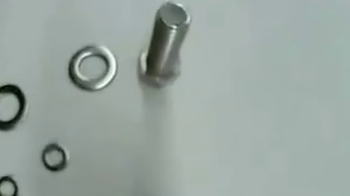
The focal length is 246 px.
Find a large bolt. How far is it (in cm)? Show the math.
Position in the image: (163, 44)
Opposite edges: (149, 39), (181, 47)
Size in the image = √((181 − 149)² + (47 − 39)²) = 33 px
True size ≈ 1.9 cm
Distance from the camera = focal length × true size ÷ size in the image = 246 × 1.9 ÷ 33 = 14.2 cm
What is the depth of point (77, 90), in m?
0.173
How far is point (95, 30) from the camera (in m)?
0.189
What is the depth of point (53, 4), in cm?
19.4
